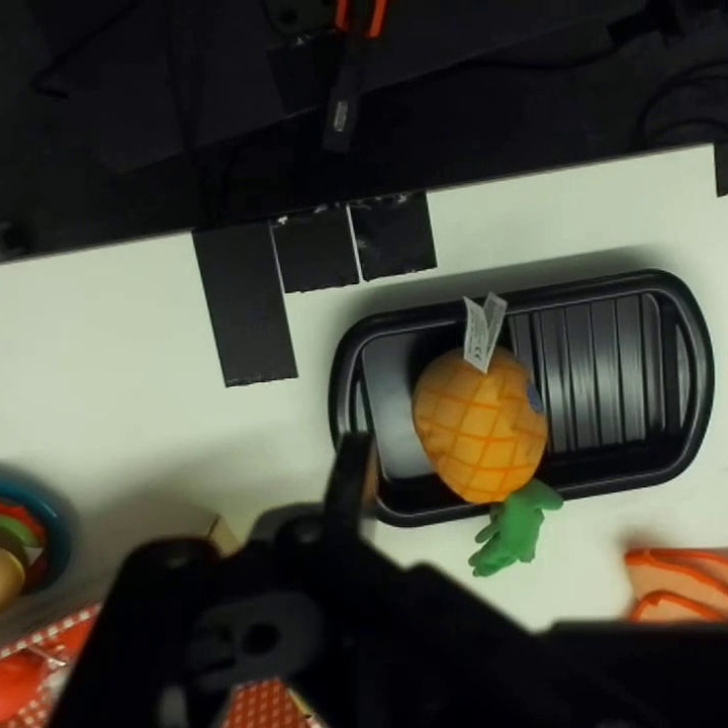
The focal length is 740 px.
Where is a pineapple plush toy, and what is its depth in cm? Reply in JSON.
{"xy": [479, 411], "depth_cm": 44.1}
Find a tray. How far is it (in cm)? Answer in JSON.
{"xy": [606, 335], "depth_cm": 51.1}
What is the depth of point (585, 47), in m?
1.23
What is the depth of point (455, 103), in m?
1.24
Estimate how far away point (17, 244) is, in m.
1.26
